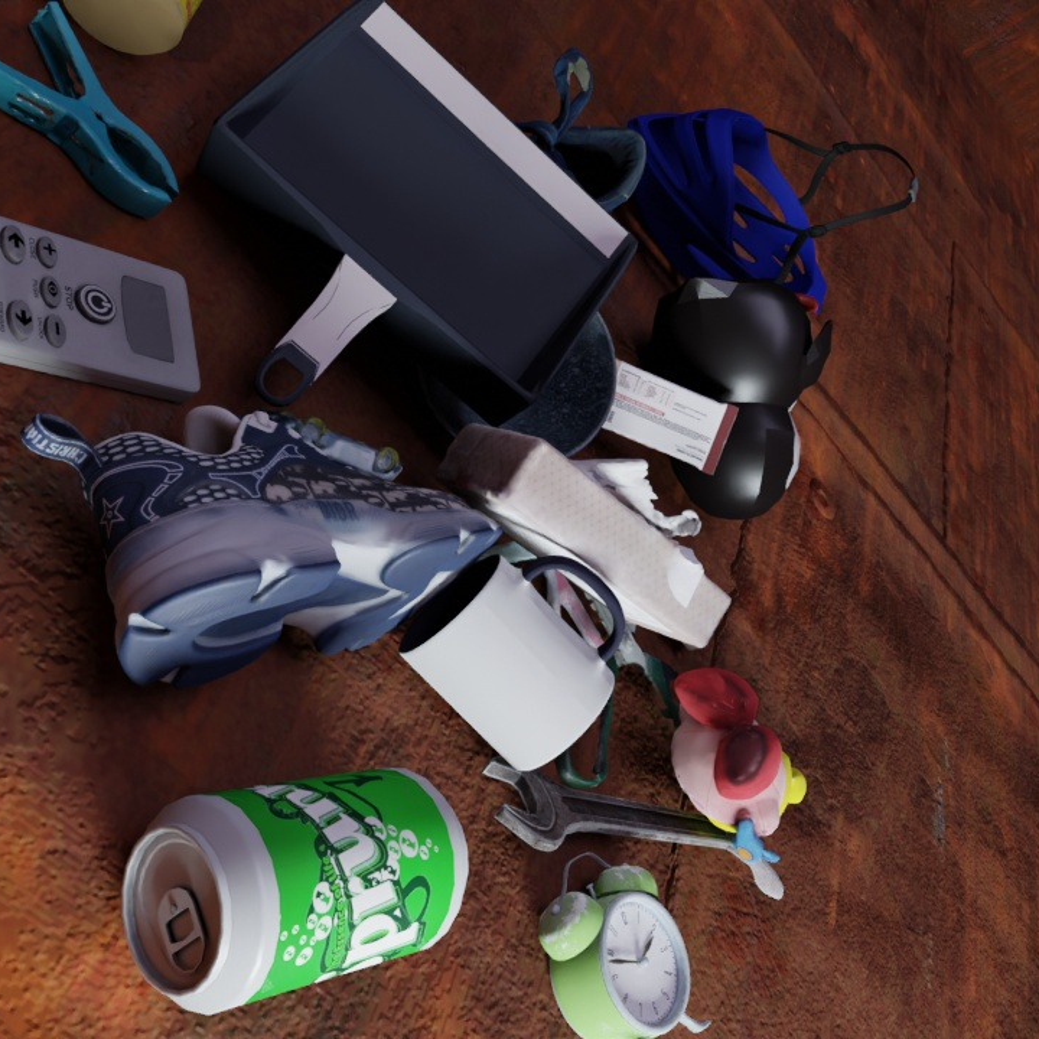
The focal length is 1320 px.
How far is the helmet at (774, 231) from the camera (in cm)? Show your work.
Endpoints: (629, 123), (919, 191)
Physical span: about 26.1 cm
Span in the image = sqrt((919 - 629)^2 + (191 - 123)^2) = 298 px
Depth = focal length * physical span / span in the image = 1320 * 26.1 / 298 = 115.6 cm
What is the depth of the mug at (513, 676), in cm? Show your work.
Endpoints: (453, 578), (595, 720)
Physical span: about 11.4 cm
Span in the image = sqrt((595 - 453)^2 + (720 - 578)^2) = 201 px
Depth = focal length * physical span / span in the image = 1320 * 11.4 / 201 = 74.9 cm
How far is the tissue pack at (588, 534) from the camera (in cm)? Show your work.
Endpoints: (456, 435), (718, 627)
Physical span: about 19.4 cm
Span in the image = sqrt((718 - 456)^2 + (627 - 435)^2) = 325 px
Depth = focal length * physical span / span in the image = 1320 * 19.4 / 325 = 78.8 cm
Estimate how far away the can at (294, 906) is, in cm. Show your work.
Endpoints: (123, 930), (462, 829)
Physical span: about 15.7 cm
Span in the image = sqrt((462 - 123)^2 + (930 - 829)^2) = 354 px
Depth = focal length * physical span / span in the image = 1320 * 15.7 / 354 = 58.5 cm
